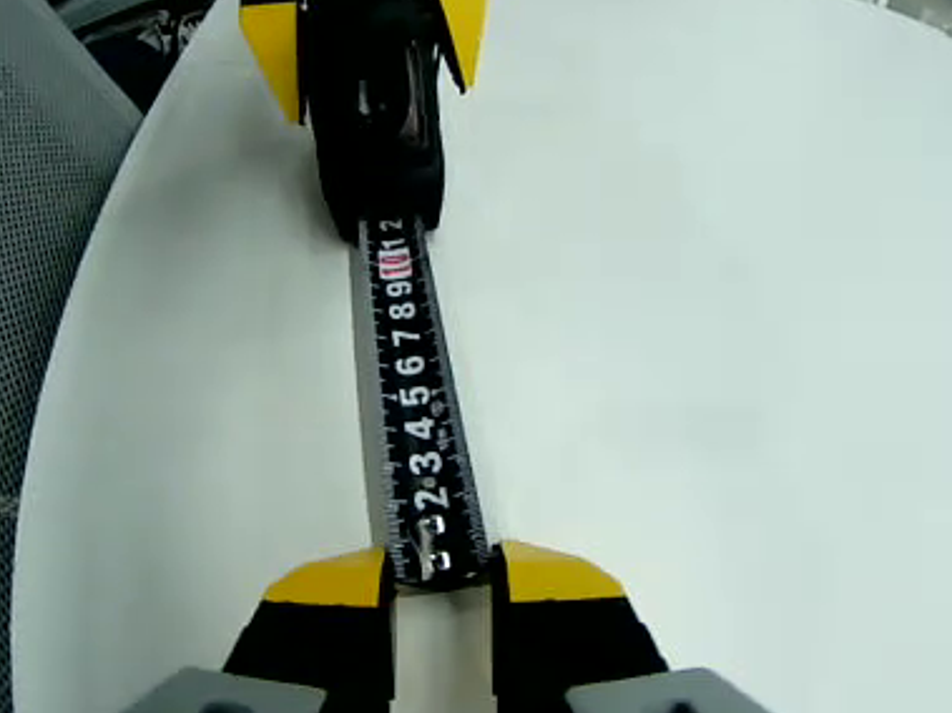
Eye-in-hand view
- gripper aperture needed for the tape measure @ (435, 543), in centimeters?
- About 2.2 centimeters.
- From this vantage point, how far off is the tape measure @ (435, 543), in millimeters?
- About 118 millimeters.
